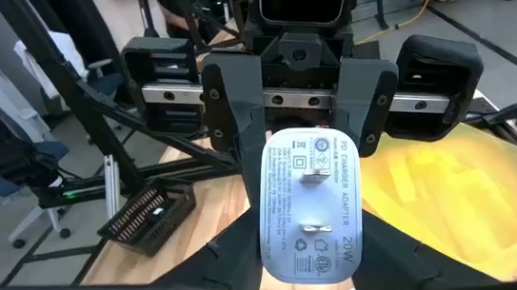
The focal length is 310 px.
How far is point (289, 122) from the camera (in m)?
0.187
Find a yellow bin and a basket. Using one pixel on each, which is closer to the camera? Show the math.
Yellow bin: pixel (486, 201), depth ≈ 43.0 cm
Basket: pixel (126, 222), depth ≈ 56.1 cm
Depths: 43.0 < 56.1
Answer: yellow bin
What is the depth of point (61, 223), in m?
2.188
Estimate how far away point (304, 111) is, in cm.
18.0
